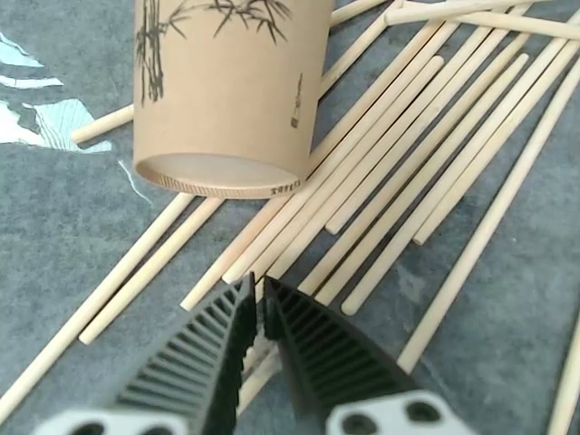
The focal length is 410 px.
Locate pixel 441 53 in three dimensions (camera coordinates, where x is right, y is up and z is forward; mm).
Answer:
(63, 64, 165)

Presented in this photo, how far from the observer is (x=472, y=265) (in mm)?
147

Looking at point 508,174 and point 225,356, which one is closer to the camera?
point 225,356

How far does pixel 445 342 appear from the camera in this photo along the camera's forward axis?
0.145 m

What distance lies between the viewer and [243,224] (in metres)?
0.151

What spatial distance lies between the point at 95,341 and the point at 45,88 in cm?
9.8

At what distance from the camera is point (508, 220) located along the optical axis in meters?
0.151

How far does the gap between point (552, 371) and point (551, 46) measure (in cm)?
12.4

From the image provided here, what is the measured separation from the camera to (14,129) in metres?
0.157

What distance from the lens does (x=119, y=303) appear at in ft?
0.472

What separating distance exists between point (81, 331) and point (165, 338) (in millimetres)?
61

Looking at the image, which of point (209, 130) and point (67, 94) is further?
point (67, 94)

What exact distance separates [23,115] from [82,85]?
2.5 centimetres

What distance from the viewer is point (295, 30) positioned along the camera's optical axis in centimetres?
11.2

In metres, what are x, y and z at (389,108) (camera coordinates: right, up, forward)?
(0.041, 0.041, 0.159)

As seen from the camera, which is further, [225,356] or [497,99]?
[497,99]

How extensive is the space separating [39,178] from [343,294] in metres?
0.119

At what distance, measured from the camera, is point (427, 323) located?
0.144 m

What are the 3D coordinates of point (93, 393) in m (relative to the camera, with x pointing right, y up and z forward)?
(-0.064, -0.061, 0.141)

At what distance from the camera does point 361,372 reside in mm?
87

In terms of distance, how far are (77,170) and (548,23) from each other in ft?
0.630
